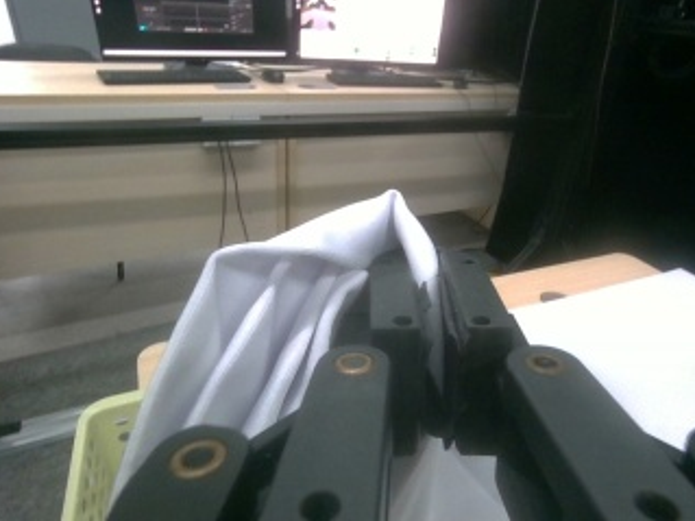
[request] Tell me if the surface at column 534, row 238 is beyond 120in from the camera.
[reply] no
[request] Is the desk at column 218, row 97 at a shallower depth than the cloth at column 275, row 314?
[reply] no
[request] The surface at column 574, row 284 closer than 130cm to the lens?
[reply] yes
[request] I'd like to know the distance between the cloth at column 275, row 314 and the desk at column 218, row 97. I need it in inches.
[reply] Close to 52.4in.
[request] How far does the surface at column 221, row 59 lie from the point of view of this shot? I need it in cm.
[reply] It's roughly 161.1cm from the lens.
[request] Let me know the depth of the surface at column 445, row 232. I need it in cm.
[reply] The camera is 227.6cm from the surface at column 445, row 232.
